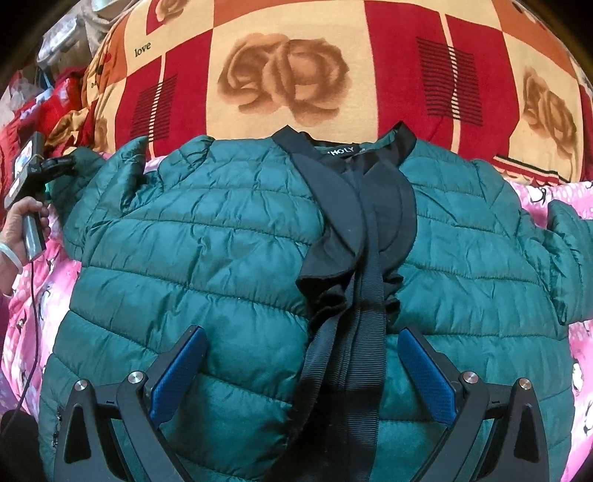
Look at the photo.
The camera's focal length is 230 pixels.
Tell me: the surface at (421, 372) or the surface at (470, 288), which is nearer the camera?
the surface at (421, 372)
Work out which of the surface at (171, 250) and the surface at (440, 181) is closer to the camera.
the surface at (171, 250)
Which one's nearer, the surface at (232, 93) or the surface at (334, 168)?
the surface at (334, 168)
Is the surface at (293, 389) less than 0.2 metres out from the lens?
yes
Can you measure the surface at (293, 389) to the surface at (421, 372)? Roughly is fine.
0.06 metres
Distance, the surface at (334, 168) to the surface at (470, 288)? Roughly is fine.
0.16 metres
